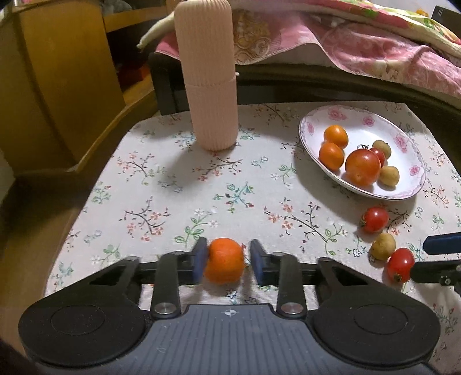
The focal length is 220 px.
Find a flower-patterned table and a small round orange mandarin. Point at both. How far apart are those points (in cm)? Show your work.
Flower-patterned table: at (161, 187), depth ≈ 24.1 cm
Small round orange mandarin: at (224, 264), depth ≈ 15.0 cm
Difference across the image ≈ 9.5 cm
Depth difference = 24.1 - 15.0 = 9.1 cm
Distance = √(difference across the image² + depth difference²) = √(9.5² + 9.1²) = 13.2 cm
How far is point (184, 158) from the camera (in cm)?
27.4
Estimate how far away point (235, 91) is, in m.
0.226
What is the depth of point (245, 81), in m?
0.295
